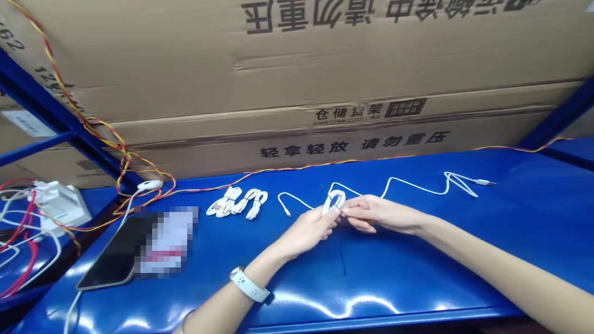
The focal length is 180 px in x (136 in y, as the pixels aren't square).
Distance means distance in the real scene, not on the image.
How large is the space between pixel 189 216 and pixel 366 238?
14.43 inches

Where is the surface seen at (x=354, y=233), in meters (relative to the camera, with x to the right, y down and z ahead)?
(0.095, 0.148, 0.315)

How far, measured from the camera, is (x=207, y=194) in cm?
43.5

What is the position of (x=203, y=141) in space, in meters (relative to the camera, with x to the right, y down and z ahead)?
(-0.220, -0.080, 0.390)

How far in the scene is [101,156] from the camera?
394 millimetres

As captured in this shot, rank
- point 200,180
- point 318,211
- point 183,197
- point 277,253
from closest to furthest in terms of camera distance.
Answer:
point 277,253, point 318,211, point 183,197, point 200,180

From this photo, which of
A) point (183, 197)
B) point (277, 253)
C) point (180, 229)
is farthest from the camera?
point (183, 197)

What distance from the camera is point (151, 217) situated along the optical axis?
0.342m

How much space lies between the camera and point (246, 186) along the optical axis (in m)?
0.447

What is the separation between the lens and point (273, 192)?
1.406 ft

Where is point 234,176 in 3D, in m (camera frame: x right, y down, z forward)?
(-0.181, 0.037, 0.492)

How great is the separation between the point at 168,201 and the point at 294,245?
364mm

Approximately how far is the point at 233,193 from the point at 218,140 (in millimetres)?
171

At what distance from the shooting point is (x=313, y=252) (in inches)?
11.85

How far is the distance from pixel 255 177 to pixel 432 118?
474 mm

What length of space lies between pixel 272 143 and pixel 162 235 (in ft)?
1.175

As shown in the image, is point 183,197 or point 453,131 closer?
point 183,197

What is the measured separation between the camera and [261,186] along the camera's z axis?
0.448 m

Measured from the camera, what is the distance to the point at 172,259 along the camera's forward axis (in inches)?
12.07

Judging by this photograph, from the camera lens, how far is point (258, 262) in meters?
0.229

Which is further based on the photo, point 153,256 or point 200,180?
point 200,180

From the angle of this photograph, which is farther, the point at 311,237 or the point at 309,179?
the point at 309,179

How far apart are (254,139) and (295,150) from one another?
113mm
